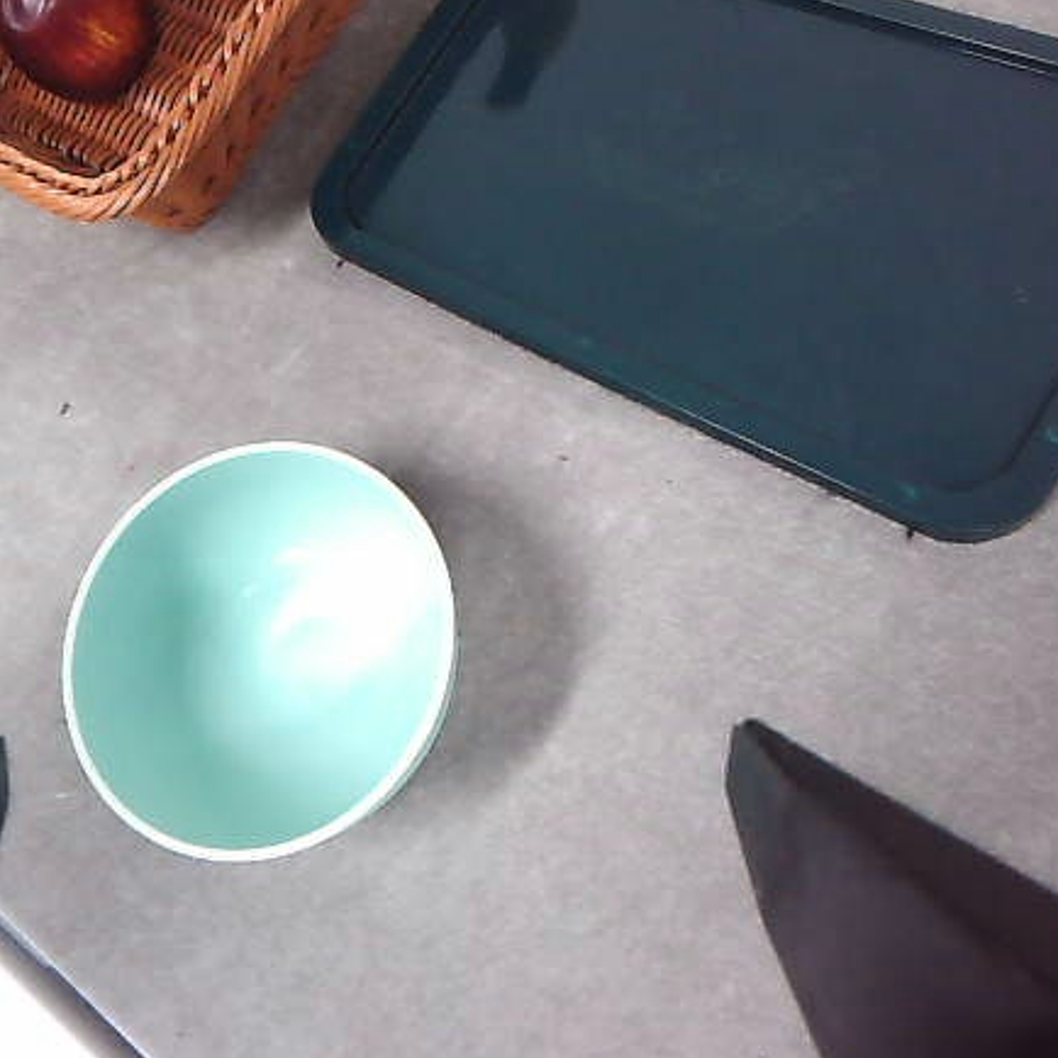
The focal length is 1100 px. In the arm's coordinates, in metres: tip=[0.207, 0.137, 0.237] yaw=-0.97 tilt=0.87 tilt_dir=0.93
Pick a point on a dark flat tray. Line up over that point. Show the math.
Dark flat tray: at (739, 208)
Spot straight below the gripper: (636, 911)
Offset right in the image ~ 0.056 m
Offset up in the image ~ 0.218 m
Image right, in the arm's axes = (cos(yaw), sin(yaw)) = (cos(-0.97), sin(-0.97)) = (0.565, -0.825)
Image up, in the arm's axes = (-sin(yaw), cos(yaw)) = (0.825, 0.565)
Move = offset right * image right + offset up * image up = 0.056 * (0.565, -0.825) + 0.218 * (0.825, 0.565) = (0.211, 0.077) m
New position = tip + move = (0.207, 0.137) + (0.211, 0.077) = (0.418, 0.214) m
Distance to move = sqrt(0.211**2 + 0.077**2) = 0.225 m
Lined up before moving (within 0.02 m)? 0.225 >= 0.02, so no
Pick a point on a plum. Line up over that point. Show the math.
Plum: at (69, 8)
Spot straight below the gripper: (636, 911)
Offset right in the image ~ -0.174 m
Offset up in the image ~ 0.326 m
Image right, in the arm's axes = (cos(yaw), sin(yaw)) = (cos(-0.97), sin(-0.97)) = (0.565, -0.825)
Image up, in the arm's axes = (-sin(yaw), cos(yaw)) = (0.825, 0.565)
Move = offset right * image right + offset up * image up = -0.174 * (0.565, -0.825) + 0.326 * (0.825, 0.565) = (0.171, 0.328) m
New position = tip + move = (0.207, 0.137) + (0.171, 0.328) = (0.378, 0.465) m
Distance to move = sqrt(0.171**2 + 0.328**2) = 0.370 m
Lined up before moving (within 0.02 m)? 0.370 >= 0.02, so no
